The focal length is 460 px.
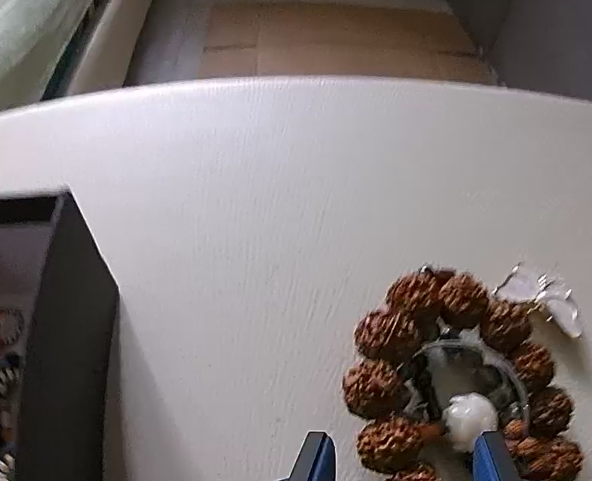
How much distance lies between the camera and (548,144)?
0.733 feet

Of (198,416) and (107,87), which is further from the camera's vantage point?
(107,87)

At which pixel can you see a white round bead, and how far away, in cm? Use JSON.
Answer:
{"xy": [470, 416], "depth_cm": 12.3}

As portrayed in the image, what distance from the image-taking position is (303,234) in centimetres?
18.4

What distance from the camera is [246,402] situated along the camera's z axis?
0.146 metres

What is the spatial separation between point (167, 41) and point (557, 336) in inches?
43.57

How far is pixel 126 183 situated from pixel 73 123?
62 millimetres

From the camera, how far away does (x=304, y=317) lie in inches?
6.45

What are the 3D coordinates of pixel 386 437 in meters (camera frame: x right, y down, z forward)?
(0.024, 0.055, 0.118)

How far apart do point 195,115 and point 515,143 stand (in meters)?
0.164

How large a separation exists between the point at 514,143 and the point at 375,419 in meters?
0.168

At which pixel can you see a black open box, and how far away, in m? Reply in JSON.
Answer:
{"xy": [67, 374], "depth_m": 0.116}

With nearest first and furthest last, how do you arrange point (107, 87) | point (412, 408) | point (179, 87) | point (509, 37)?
point (412, 408) → point (179, 87) → point (107, 87) → point (509, 37)

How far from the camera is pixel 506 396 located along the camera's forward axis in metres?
0.132

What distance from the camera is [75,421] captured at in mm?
117

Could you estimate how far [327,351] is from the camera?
0.157 m

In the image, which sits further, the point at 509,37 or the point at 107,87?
the point at 509,37

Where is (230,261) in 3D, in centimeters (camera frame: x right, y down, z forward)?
(-2.5, 0.8, 17.6)

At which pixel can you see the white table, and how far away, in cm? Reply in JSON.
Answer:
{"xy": [262, 224], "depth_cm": 18.6}

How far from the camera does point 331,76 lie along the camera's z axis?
958mm
